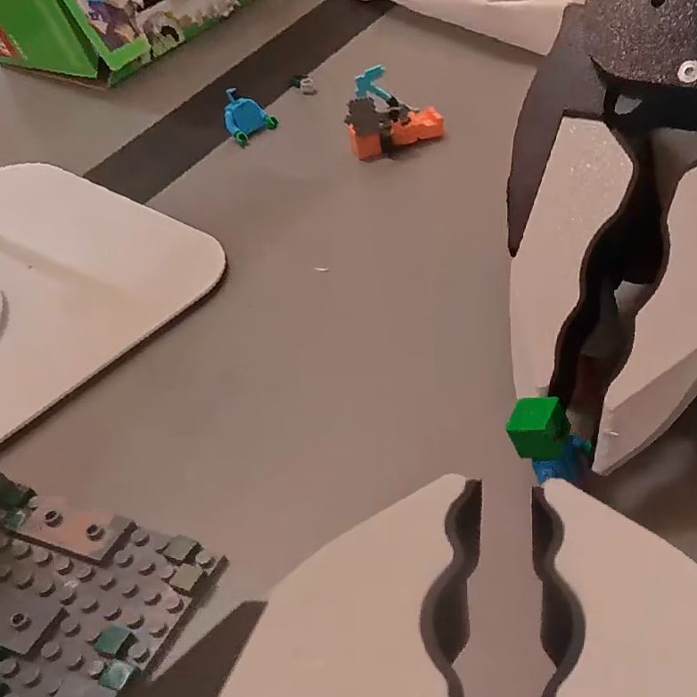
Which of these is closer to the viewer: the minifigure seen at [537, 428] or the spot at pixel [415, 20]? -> minifigure seen at [537, 428]
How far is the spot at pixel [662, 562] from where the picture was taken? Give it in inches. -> 3.6
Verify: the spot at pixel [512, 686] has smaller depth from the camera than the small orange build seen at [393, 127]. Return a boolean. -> True
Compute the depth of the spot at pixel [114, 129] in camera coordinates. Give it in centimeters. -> 45.4
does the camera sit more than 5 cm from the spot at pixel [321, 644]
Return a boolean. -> True
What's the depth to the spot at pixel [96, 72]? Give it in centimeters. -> 48.4
